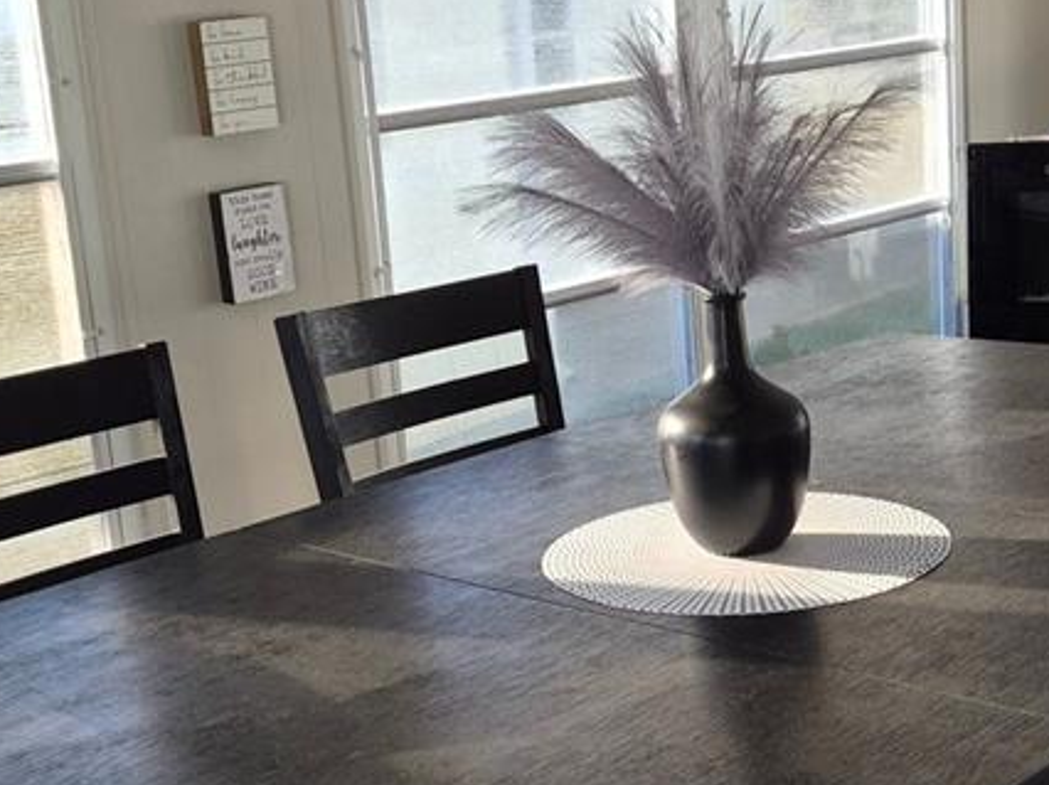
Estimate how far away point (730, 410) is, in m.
1.843
